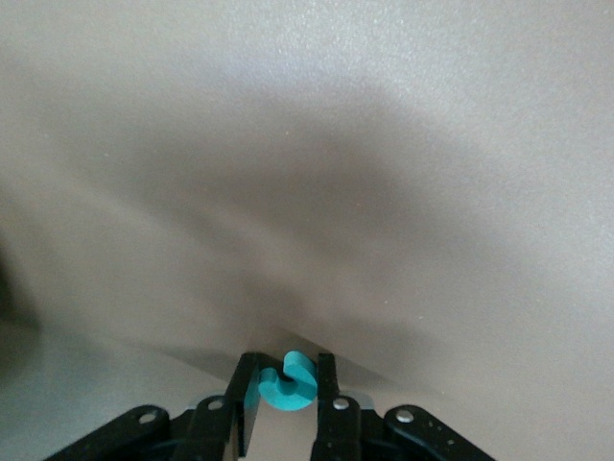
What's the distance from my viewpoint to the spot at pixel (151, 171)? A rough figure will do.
Its depth is about 0.13 meters.
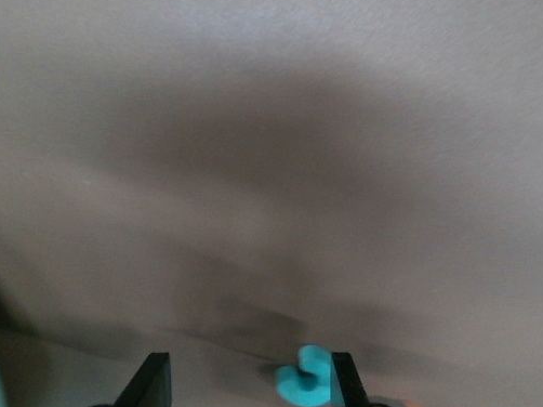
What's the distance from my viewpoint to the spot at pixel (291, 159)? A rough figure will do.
Its depth is about 0.14 meters.
